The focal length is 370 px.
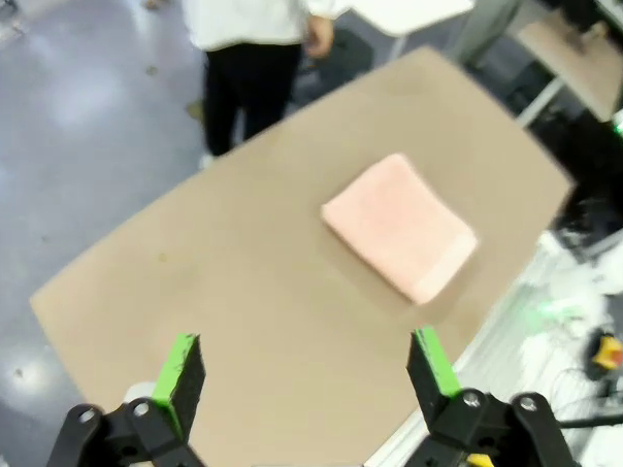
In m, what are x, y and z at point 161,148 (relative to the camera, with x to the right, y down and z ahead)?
(-0.735, -0.416, 1.704)

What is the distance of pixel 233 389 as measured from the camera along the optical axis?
1.819 feet

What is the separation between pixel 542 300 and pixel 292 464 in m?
0.781

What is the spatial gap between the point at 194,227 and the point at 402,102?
58.3 centimetres

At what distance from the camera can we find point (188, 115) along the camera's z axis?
5.928ft

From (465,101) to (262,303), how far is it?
30.08 inches

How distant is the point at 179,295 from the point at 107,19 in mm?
2482

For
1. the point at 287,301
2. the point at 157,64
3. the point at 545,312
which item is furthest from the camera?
the point at 157,64

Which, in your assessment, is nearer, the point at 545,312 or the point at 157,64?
the point at 545,312

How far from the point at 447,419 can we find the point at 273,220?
0.610 meters

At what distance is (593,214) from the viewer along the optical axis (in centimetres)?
196.7

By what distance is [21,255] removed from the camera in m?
1.360

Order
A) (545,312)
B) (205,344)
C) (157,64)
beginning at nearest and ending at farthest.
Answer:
(205,344), (545,312), (157,64)

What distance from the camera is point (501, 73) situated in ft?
7.639

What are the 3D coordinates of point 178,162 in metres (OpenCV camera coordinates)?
(-0.633, -0.341, 1.692)

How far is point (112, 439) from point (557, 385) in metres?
1.082

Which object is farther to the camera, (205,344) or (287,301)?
(287,301)

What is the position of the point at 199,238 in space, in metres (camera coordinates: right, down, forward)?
(-0.199, 0.009, 0.645)

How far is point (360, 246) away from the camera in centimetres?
64.5

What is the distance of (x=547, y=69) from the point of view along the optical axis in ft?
5.981

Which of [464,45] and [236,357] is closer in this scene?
[236,357]

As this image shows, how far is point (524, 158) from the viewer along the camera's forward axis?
0.888m

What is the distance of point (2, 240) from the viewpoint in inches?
53.56
